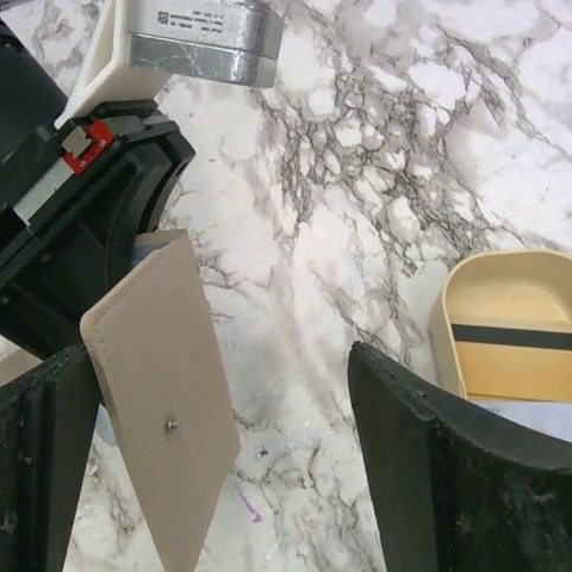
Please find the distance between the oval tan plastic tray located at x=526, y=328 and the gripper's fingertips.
0.278 m
